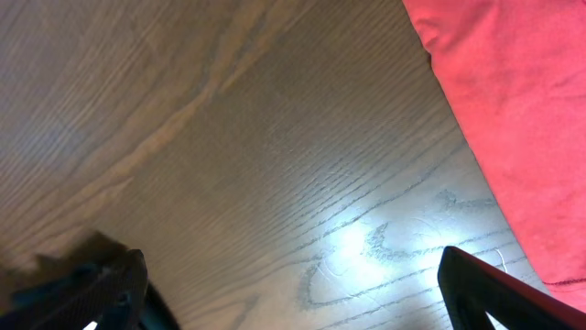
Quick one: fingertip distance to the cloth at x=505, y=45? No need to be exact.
Approximately 8 in.
